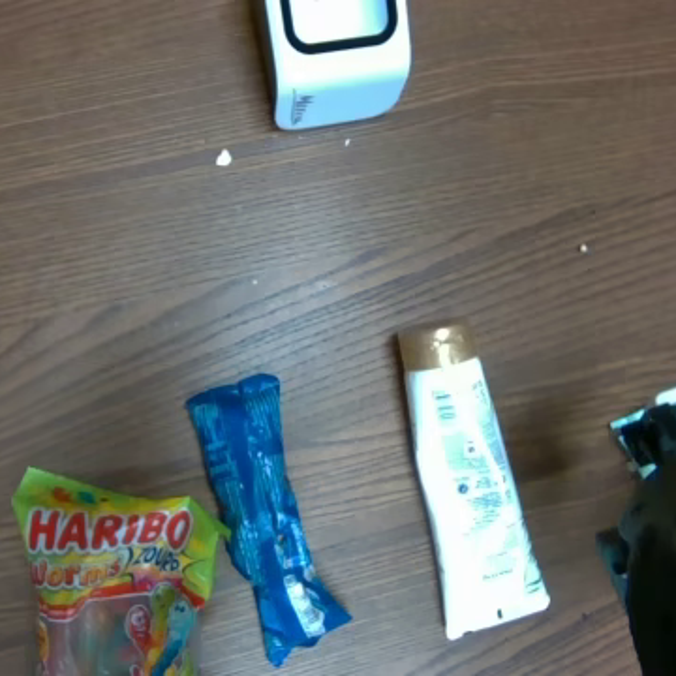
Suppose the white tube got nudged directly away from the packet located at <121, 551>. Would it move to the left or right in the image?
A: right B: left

A: right

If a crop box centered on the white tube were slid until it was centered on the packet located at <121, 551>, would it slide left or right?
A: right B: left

B: left

